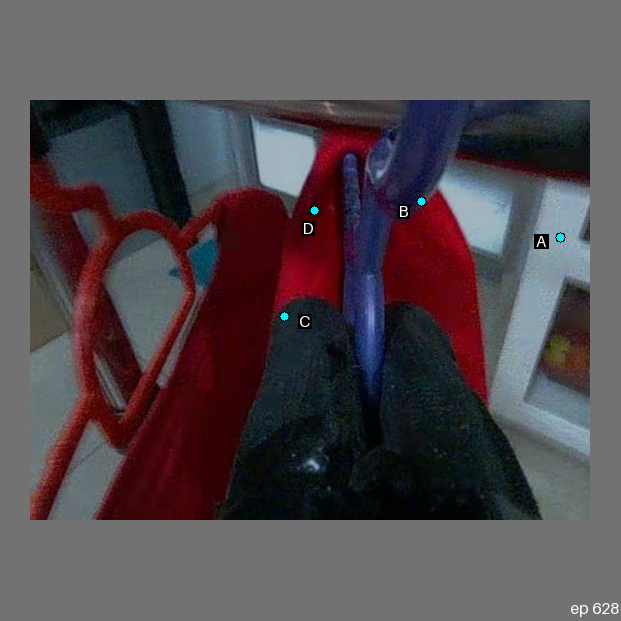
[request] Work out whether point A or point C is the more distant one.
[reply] Point A
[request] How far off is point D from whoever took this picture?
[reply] 12.9 centimeters
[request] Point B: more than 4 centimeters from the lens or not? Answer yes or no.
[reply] Yes
